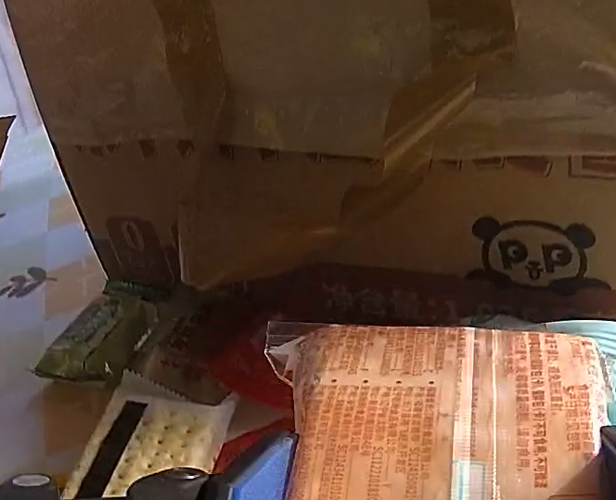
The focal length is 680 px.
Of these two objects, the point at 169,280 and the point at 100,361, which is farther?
the point at 169,280

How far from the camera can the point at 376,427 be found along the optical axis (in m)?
0.133

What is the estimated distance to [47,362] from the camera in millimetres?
334

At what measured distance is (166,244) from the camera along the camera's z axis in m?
0.343

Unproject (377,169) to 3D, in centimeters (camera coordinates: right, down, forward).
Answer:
(2.4, -2.9, 24.7)

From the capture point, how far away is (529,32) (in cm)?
20.2

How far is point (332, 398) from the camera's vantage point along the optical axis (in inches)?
5.55

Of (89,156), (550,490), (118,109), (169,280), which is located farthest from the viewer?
(169,280)

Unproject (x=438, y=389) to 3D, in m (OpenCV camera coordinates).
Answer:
(0.026, 0.028, 0.138)

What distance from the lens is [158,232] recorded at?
341 mm

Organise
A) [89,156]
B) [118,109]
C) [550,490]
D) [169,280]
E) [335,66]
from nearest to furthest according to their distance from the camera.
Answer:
[550,490] → [335,66] → [118,109] → [89,156] → [169,280]

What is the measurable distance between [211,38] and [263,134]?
0.043m

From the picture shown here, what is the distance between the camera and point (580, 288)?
9.95 inches

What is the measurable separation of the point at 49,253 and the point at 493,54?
0.343m

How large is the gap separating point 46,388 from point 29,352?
0.039 metres

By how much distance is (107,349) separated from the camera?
328 millimetres

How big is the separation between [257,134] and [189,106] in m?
0.033

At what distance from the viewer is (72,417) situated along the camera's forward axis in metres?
0.316

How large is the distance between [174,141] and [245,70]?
58mm

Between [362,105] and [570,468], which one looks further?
[362,105]

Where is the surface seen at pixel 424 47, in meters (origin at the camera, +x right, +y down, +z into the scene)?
(0.037, -0.067, 0.221)

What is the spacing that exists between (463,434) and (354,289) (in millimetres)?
179
